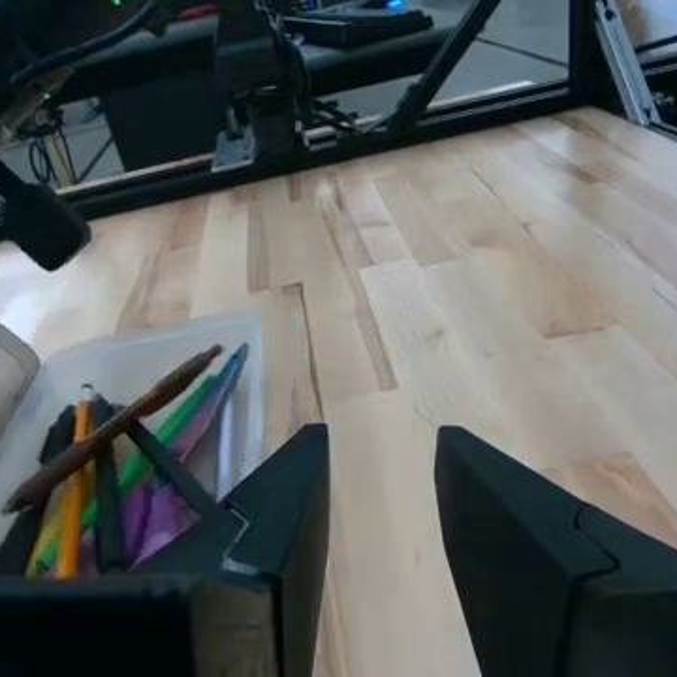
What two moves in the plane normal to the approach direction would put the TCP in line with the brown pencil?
5.0 in to the left / 3.6 in down
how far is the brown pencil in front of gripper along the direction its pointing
6.1 in
